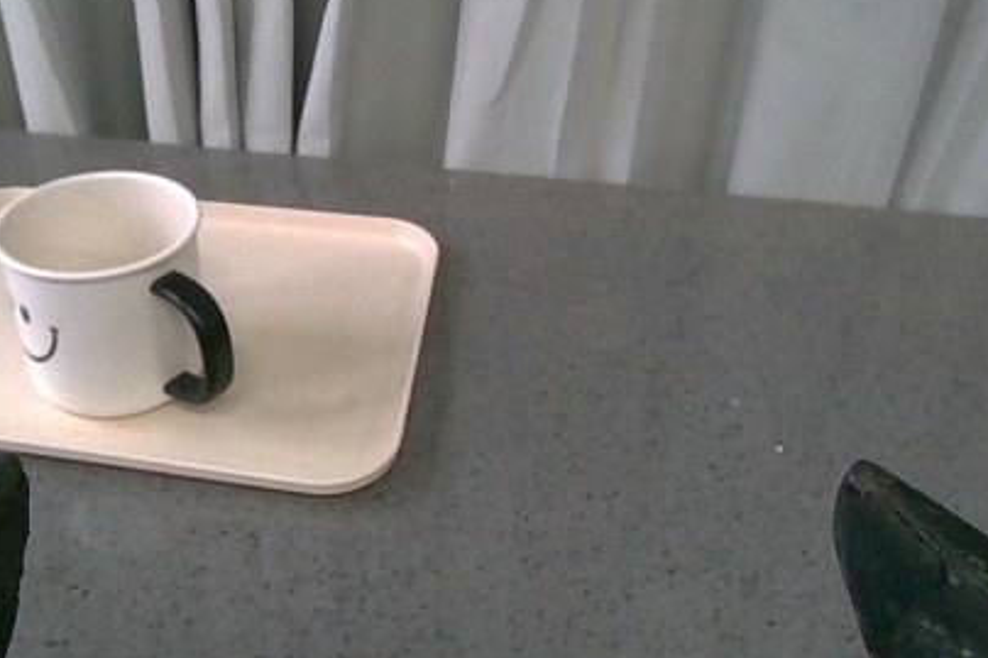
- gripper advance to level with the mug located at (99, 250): 35.9 cm
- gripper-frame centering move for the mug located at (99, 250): Left: 13.9 cm, down: 17.2 cm
